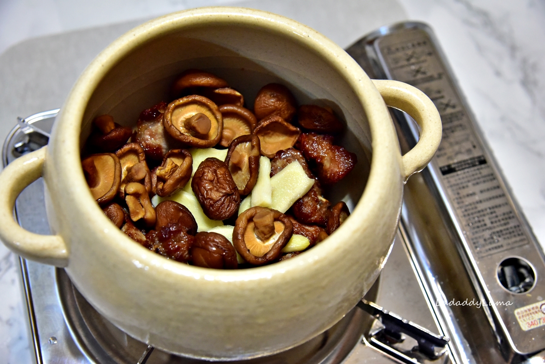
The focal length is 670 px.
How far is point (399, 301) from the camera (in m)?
0.48
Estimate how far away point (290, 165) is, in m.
0.43
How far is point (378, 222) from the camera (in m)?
0.37
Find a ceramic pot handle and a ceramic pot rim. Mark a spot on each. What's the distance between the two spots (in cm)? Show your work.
Ceramic pot handle: at (420, 116), depth ≈ 41.0 cm
Ceramic pot rim: at (221, 17), depth ≈ 40.9 cm
Offset in the image plane ≈ 13.6 cm
Depth offset = 41.0 - 40.9 = 0.1 cm
Straight-line distance = √(offset in the image plane² + depth offset²) = √(13.6² + 0.1²) = 13.6 cm
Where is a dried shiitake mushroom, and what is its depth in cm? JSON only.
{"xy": [216, 189], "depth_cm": 40.0}
